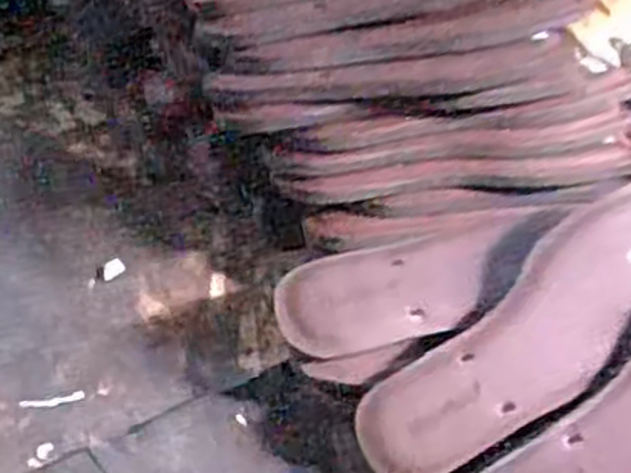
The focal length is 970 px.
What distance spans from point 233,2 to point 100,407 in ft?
0.978

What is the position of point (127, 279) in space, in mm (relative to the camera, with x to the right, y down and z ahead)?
(-141, 32, 715)

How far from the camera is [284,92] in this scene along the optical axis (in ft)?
2.251

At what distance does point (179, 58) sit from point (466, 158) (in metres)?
0.219

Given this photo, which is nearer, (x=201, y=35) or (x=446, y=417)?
(x=446, y=417)

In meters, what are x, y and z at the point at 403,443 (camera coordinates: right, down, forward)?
(0.051, 0.122, 0.583)

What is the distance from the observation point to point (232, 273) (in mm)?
725

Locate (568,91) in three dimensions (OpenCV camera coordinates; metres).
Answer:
(0.171, -0.100, 0.698)

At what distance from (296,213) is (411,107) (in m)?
0.107

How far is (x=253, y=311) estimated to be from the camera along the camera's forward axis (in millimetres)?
703

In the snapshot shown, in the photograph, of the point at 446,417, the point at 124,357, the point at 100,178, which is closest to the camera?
the point at 446,417

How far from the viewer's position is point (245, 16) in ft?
2.241

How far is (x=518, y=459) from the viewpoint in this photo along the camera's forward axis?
23.64 inches

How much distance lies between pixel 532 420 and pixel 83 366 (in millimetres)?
297

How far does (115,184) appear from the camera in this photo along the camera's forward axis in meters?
0.773

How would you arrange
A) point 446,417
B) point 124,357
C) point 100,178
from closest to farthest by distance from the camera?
point 446,417 → point 124,357 → point 100,178

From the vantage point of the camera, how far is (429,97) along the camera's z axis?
2.240 feet

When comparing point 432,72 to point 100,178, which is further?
point 100,178

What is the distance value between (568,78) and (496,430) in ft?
0.833

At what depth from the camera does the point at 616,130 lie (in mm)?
711

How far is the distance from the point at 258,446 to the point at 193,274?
152 mm

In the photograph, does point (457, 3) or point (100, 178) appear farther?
point (100, 178)

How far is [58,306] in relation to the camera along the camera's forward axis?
0.692 meters
